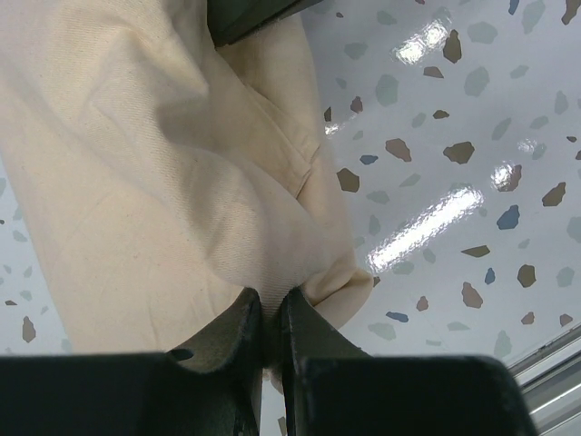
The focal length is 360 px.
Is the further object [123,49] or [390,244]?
[390,244]

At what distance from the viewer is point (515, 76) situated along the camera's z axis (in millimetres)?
230

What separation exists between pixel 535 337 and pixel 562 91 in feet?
0.551

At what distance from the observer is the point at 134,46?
5.27 inches

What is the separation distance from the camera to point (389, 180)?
0.810 ft

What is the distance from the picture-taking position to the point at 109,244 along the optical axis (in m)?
0.211

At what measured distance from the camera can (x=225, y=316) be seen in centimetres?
9.8

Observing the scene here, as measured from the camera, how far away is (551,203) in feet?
0.775

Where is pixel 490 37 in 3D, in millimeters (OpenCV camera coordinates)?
(127, -120, 229)

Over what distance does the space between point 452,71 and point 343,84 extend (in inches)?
2.86

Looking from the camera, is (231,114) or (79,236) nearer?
(231,114)

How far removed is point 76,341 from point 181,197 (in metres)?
0.191

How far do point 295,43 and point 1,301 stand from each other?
312 millimetres

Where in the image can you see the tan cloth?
(154, 182)

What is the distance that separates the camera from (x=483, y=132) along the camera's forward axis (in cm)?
23.6

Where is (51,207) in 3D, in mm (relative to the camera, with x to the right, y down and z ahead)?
(-153, -8, 219)

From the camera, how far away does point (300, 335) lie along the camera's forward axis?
0.276 ft

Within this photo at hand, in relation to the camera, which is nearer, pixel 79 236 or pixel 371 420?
pixel 371 420
